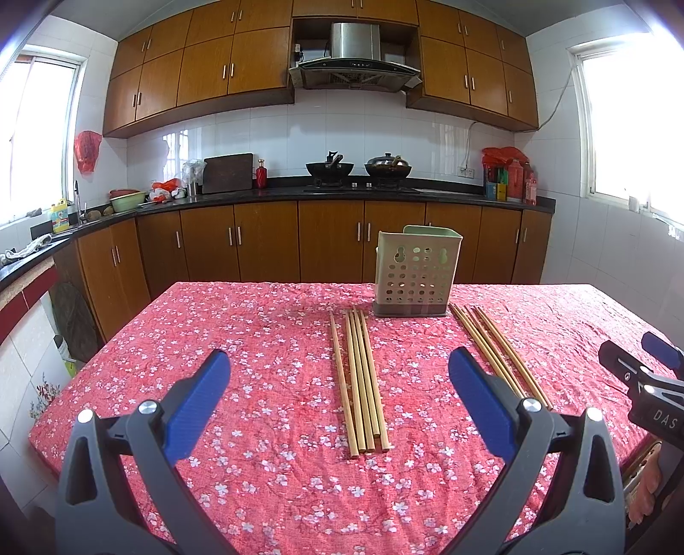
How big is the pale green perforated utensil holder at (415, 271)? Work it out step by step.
Actual size ~ 15.5 cm
Opposite edges: (415, 317), (420, 226)
Size in the image = sqrt((420 - 415)**2 + (317 - 226)**2) = 91 px
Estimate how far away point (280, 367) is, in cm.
30.6
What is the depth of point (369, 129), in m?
1.786
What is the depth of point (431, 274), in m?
0.399
